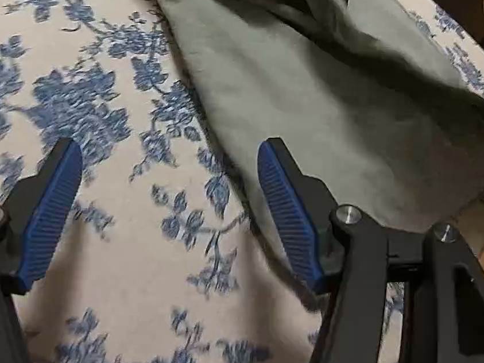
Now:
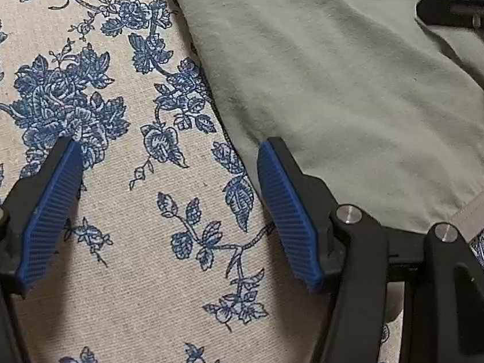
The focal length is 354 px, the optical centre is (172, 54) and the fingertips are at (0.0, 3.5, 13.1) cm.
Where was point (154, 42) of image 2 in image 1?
[152, 65]
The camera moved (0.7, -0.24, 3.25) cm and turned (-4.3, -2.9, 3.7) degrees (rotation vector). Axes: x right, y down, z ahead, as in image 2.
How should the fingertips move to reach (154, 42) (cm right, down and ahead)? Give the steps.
Same point in image 1: (152, 65)
Lens distortion: small
With the camera's turn undone = (152, 65) rotated by (4.3, 2.9, -3.7) degrees = (170, 39)
Shift in x = 170 - 154 = 16 px
Pixels from centre = 170 - 172 = -2 px
Depth = (focal length × move right - pixels from centre × move ahead) / shift = (354 × 0.7 - (-2) × 3.25) / 16 = (247.8 - (-6.5)) / 16 = 254.3 / 16 = 15.9 cm
Right of the camera = (x - centre x) × depth / focal length = (154 - 172) × 15.9 / 354 = -0.8 cm
Down from the camera = (y - centre y) × depth / focal length = (42 - 54) × 15.9 / 354 = -0.5 cm
Offset = (right, down, depth) - fingertips = (-0.8, -0.5, 15.9) - (0.0, 3.5, 13.1) = (-0.8, -4.0, 2.8) cm
Between the fingers? no
